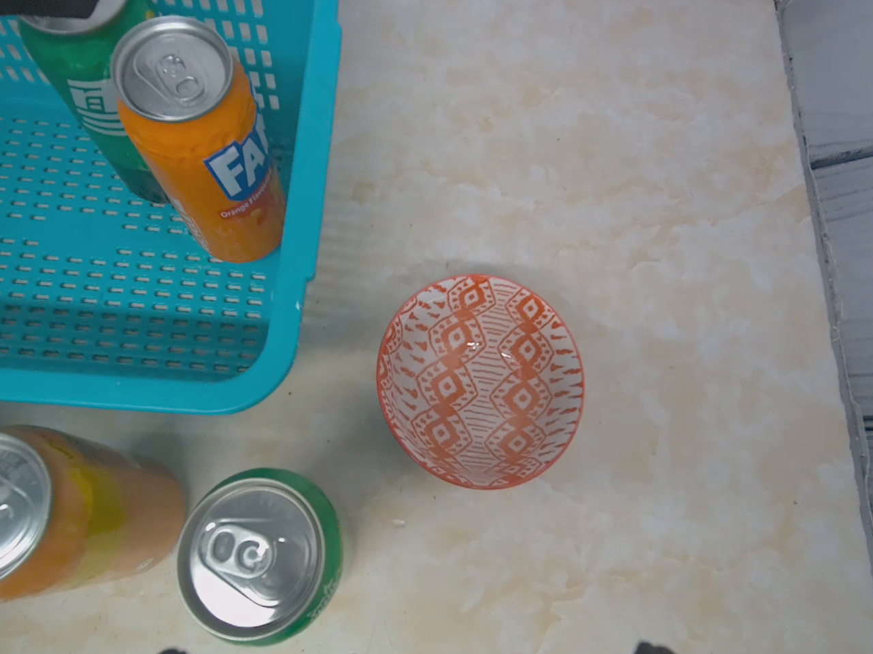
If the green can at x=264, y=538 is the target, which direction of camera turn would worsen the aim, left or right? right
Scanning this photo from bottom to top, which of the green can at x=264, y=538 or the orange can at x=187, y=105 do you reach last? the orange can
